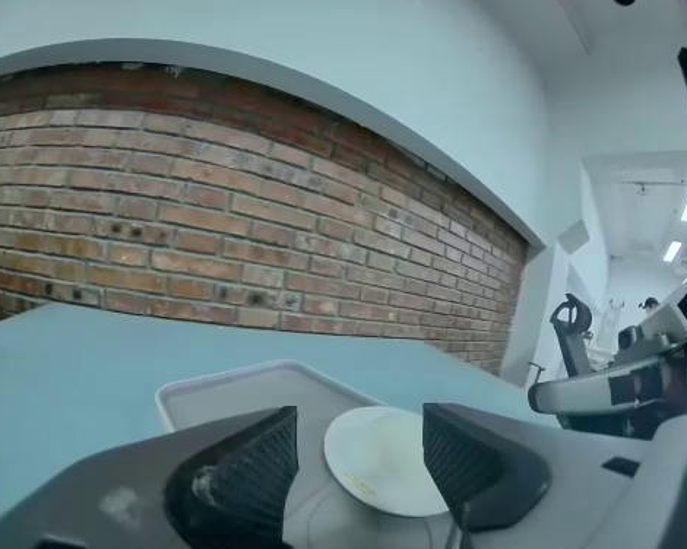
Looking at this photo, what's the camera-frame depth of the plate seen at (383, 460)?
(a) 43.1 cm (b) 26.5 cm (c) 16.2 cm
(c)
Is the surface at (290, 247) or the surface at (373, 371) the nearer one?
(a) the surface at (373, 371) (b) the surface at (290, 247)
(a)
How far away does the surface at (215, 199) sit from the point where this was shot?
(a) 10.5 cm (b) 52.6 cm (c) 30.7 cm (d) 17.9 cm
(b)
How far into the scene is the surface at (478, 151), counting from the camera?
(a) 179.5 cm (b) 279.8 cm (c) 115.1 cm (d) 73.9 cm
(d)
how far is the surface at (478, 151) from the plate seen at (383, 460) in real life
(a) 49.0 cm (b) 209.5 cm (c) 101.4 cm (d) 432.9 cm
(c)
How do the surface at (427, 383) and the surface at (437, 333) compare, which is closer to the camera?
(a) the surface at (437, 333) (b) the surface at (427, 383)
(b)
